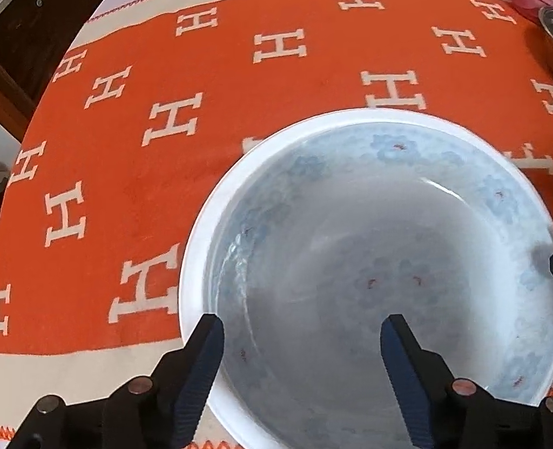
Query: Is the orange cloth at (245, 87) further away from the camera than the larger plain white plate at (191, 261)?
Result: yes
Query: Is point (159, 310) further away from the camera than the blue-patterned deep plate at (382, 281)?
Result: yes
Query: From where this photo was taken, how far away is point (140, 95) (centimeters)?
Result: 26.6
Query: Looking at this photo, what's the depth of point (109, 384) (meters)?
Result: 0.171
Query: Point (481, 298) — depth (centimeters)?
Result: 14.9
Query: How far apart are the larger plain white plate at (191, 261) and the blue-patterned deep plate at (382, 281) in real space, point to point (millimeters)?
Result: 100
